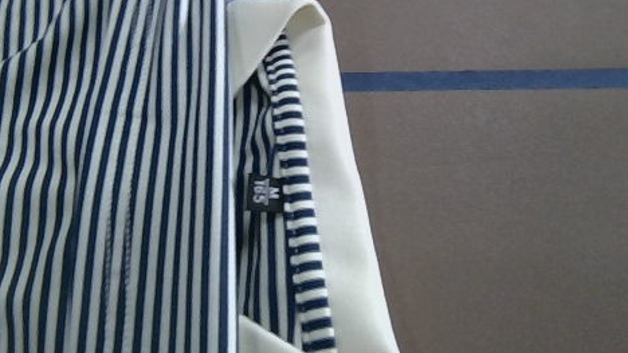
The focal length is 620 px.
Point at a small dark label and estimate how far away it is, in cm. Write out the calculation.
Position in the image: (263, 189)
Endpoints: (264, 176), (264, 211)
Span in pixels = 211 - 176 = 35 px
Physical span ≈ 1.3 cm
Depth = focal length * physical span / span in pixels = 620 * 1.3 / 35 = 23.0 cm
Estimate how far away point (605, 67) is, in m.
0.27
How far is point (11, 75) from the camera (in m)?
0.25
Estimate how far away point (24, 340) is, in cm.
20.0
